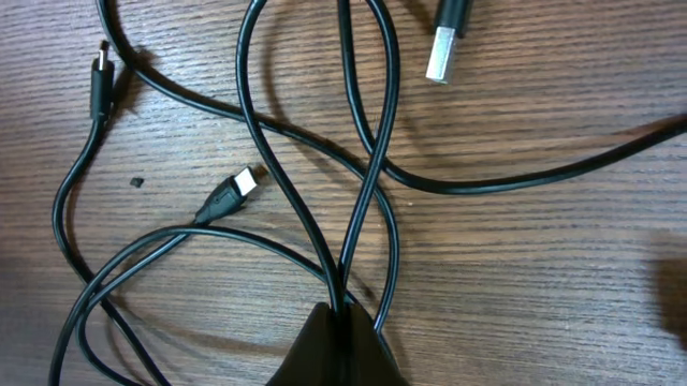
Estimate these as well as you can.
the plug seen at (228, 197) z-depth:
4.7 in
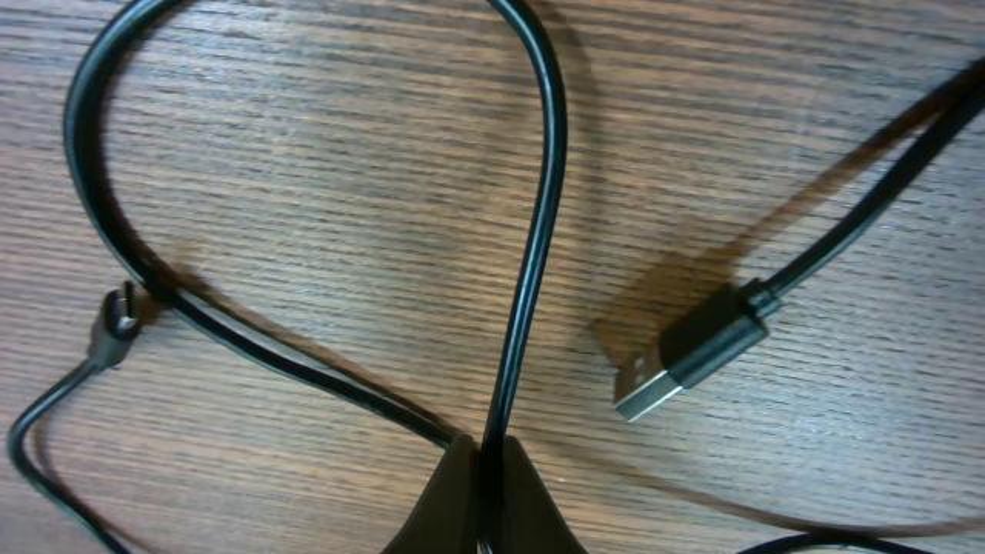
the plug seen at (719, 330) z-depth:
3.3 in
